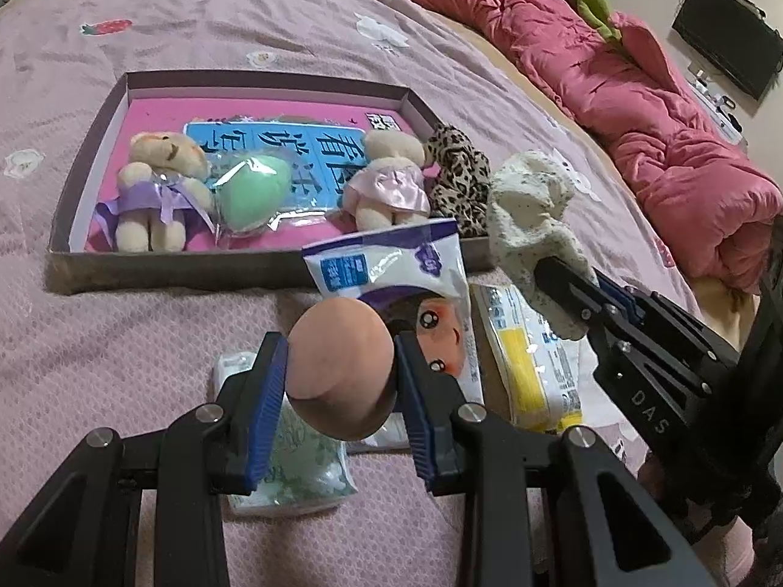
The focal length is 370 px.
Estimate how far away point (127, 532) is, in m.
0.050
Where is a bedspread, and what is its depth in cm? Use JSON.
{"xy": [574, 72], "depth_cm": 68.7}
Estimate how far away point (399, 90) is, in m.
0.387
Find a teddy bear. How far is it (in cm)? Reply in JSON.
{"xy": [384, 195], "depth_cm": 23.6}
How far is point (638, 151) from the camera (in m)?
0.543
